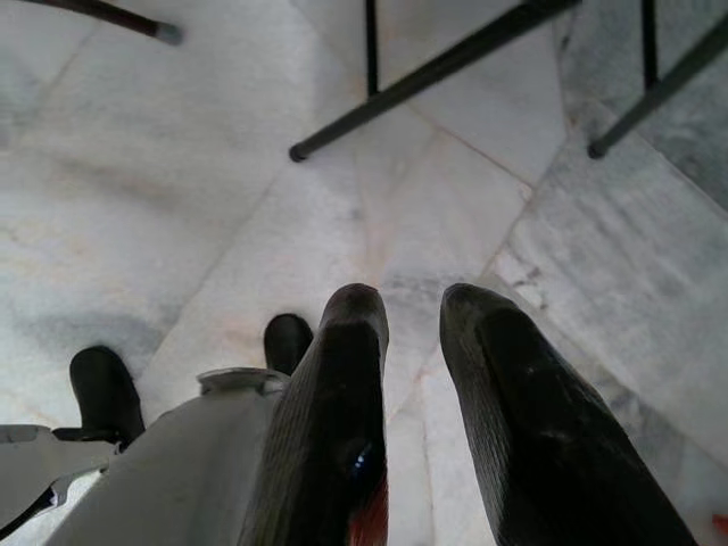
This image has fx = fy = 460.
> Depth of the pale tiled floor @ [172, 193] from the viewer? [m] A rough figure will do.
0.65 metres
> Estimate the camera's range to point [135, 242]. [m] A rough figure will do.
0.64 metres
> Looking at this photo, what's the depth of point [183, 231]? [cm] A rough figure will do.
65 centimetres
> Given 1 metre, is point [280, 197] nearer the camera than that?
yes
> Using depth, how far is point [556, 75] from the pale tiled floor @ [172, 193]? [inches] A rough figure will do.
23 inches
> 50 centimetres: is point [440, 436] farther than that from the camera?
yes
